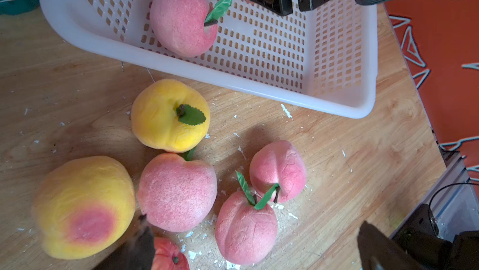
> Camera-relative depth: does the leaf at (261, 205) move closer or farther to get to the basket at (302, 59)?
Farther.
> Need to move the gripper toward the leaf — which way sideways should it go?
Right.
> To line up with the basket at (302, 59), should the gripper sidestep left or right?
Right.
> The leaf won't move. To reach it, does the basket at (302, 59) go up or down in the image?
Down.
